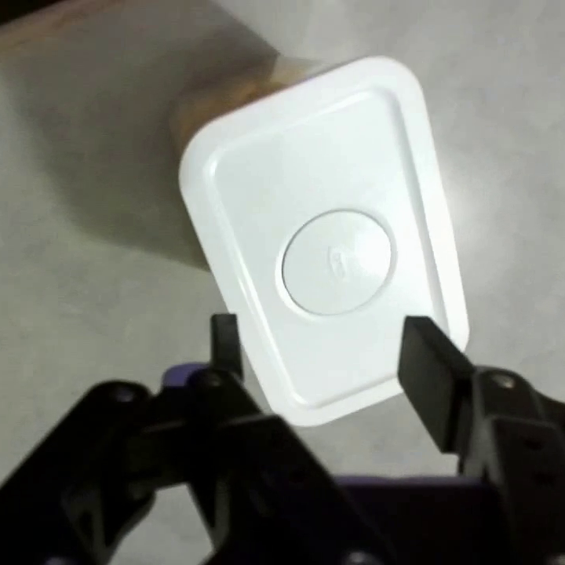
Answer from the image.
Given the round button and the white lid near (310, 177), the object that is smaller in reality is the round button.
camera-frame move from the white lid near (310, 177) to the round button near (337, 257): 15 mm to the right, 32 mm down and 17 mm forward
